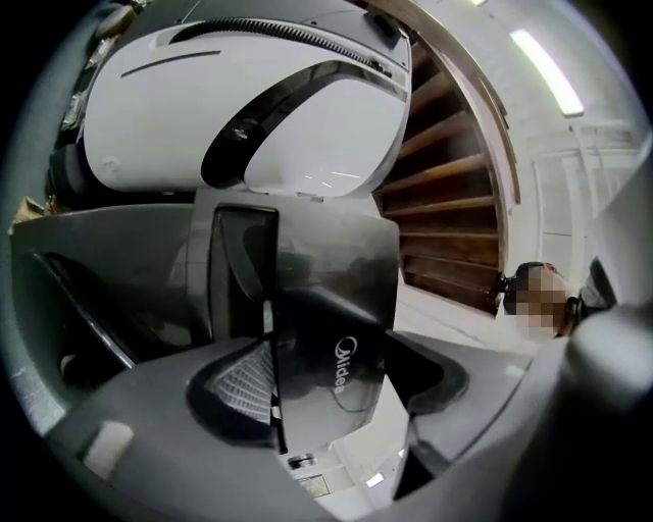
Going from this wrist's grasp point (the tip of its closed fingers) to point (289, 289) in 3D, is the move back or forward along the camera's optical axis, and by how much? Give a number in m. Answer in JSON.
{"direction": "back", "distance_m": 0.022}

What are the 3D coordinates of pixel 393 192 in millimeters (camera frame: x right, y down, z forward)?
(694, -737, 1523)

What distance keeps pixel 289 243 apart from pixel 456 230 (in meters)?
1.439

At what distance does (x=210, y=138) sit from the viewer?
194 mm

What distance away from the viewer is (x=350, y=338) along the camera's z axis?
0.318 feet

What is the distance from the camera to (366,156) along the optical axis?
1.028 feet

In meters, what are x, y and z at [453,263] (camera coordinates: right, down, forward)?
(1.252, 0.038, 1.308)

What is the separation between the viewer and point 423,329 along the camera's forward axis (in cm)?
178.1

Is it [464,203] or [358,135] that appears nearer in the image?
[358,135]

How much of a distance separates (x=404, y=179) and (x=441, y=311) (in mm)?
1373

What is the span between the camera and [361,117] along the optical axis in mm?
255

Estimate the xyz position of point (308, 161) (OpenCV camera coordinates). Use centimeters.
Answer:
(-4.5, -21.4, 30.0)

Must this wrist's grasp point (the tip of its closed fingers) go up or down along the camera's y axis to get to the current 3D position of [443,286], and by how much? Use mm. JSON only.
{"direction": "down", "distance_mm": 263}

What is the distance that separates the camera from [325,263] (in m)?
0.095

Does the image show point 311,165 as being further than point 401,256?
No

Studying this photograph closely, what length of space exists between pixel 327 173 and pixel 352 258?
1.040 ft

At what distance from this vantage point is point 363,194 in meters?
0.479

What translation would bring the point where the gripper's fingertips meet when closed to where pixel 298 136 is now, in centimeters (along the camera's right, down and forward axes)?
(-6.8, -29.5, 14.0)

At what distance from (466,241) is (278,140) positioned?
1.525 metres

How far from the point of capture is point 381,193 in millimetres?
1618

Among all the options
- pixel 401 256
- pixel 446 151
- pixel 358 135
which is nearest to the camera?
pixel 358 135

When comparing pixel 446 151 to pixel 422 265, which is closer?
pixel 446 151

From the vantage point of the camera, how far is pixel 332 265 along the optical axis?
0.316ft

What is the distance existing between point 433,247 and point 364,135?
4.886 feet

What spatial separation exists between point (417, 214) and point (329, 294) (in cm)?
166.1

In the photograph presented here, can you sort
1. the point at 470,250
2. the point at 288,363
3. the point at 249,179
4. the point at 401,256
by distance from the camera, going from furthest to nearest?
the point at 401,256 → the point at 470,250 → the point at 249,179 → the point at 288,363

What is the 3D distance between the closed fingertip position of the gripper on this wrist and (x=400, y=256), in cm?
200.2
